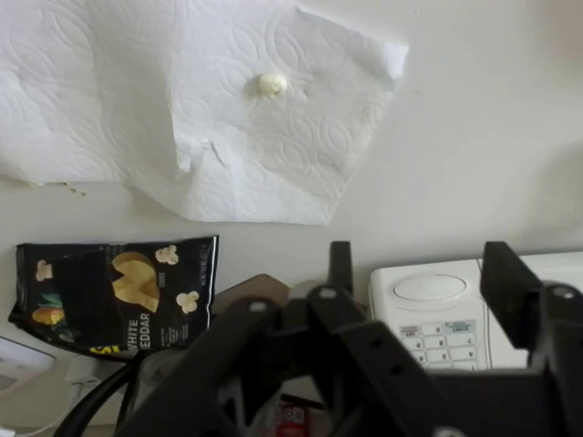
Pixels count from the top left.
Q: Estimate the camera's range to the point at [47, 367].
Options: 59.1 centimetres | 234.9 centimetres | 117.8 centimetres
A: 59.1 centimetres
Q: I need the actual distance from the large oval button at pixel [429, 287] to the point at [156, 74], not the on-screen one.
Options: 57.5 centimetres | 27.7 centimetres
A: 27.7 centimetres
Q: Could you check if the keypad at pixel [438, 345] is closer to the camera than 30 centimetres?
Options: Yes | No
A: No
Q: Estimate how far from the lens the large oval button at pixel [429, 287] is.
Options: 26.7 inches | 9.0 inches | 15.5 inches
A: 15.5 inches
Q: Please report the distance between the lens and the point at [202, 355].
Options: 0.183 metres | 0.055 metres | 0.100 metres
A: 0.100 metres
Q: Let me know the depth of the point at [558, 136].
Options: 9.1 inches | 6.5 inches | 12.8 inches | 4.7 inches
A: 12.8 inches
